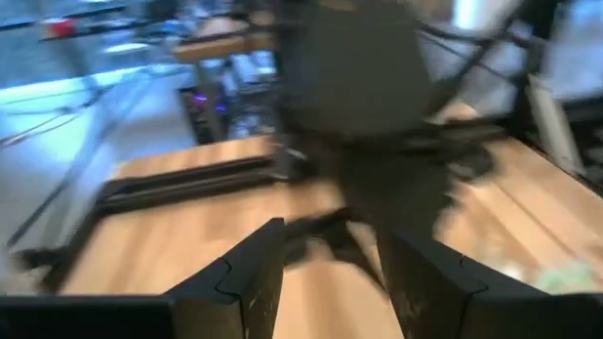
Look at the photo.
Query: The surface at <8, 47> is how far from the camera? Use millimetres. Tell me briefly.
Result: Around 3848 millimeters.
Query: Find the distance between the surface at <249, 93> and the camera. Use millimetres. Tell me briefly.
Result: About 2658 millimeters.
Query: Which has more distance from the camera: the surface at <550, 284> or the surface at <127, 177>? Answer in a sentence.
Result: The surface at <127, 177> is more distant.
Query: Roughly how much farther back than the surface at <460, 127> is the surface at <54, 91>? Use millimetres. Answer in a sentence.
Result: I'd say 3545 millimeters.
Query: What's the camera's distance to the surface at <391, 277>? Use millimetres. Tell me briefly.
Result: 91 millimeters, roughly.
Query: I'm wondering how far the surface at <249, 93> is from the surface at <460, 127>. Use millimetres. Tell me briefly.
Result: Looks like 2280 millimeters.
